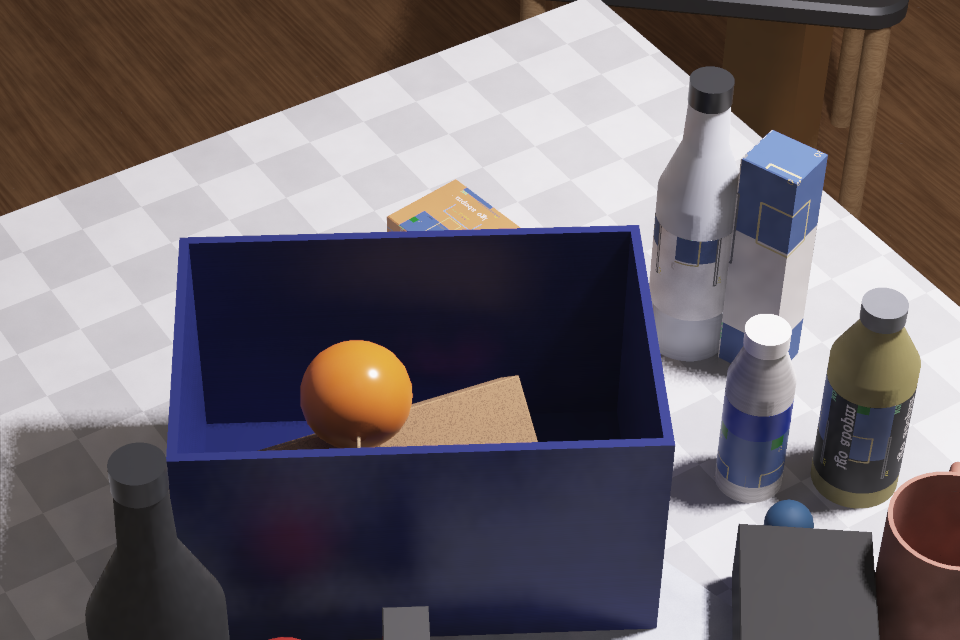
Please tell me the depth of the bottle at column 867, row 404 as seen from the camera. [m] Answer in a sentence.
It's 1.48 metres away.
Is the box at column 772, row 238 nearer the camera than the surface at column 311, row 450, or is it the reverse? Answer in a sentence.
The surface at column 311, row 450 sits closer.
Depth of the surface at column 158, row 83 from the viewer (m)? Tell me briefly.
Approximately 3.11 metres.
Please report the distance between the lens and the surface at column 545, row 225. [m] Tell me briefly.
Roughly 1.76 metres.
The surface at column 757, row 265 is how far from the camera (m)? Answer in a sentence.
It's about 1.58 metres away.
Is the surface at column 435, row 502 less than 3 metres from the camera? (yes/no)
Yes
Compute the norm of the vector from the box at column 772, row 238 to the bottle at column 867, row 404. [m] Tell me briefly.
Looks like 0.14 metres.
